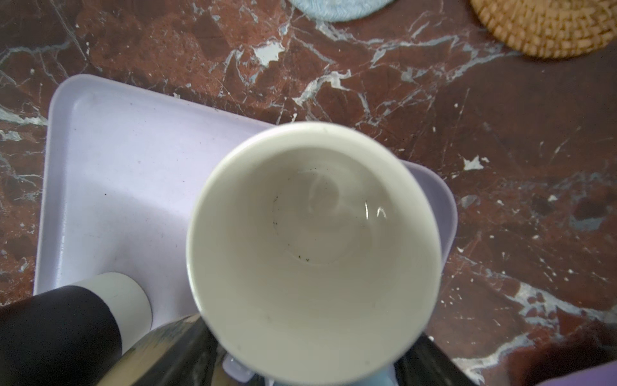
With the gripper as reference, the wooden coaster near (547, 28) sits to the right.
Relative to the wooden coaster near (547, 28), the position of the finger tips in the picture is lower.
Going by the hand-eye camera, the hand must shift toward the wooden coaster up.
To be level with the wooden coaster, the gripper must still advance 8.9 cm.
